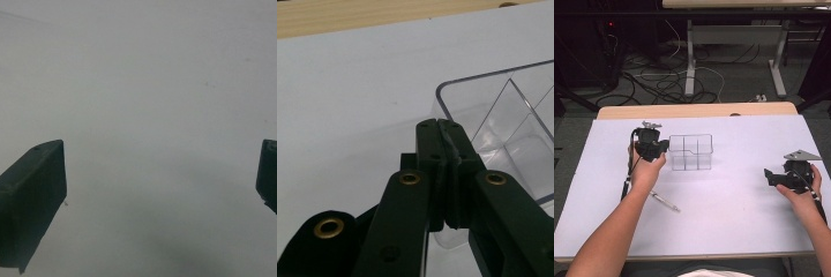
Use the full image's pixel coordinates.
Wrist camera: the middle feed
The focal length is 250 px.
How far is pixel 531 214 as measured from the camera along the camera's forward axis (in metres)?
0.060

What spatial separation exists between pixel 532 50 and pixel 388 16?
0.186 m

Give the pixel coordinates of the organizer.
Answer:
(546, 121)

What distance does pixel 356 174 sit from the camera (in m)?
0.195

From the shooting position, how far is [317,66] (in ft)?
0.808

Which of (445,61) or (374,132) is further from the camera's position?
(445,61)

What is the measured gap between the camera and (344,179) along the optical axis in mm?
192

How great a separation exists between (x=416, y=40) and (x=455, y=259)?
0.221 meters

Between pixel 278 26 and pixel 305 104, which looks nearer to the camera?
pixel 305 104

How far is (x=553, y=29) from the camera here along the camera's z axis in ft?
1.027

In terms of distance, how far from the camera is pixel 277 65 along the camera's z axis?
243 mm

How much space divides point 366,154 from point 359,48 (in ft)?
0.410

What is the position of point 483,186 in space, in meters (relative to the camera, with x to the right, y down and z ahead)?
(0.019, 0.014, 0.071)

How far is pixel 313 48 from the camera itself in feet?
0.849

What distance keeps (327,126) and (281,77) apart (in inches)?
2.82

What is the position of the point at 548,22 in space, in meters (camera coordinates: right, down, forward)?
(0.173, -0.151, 0.320)

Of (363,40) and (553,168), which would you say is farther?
(363,40)

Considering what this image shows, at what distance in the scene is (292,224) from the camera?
173mm
